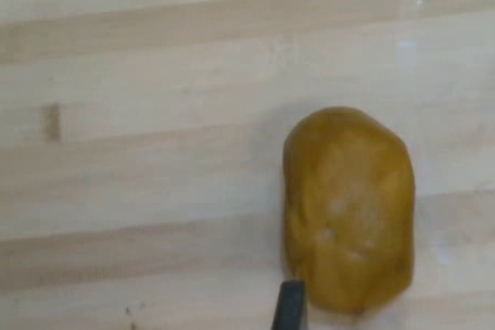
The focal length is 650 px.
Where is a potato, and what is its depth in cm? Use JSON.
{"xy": [350, 210], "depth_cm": 26.7}
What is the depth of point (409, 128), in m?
0.33
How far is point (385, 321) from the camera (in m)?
0.31
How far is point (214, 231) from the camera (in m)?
0.32
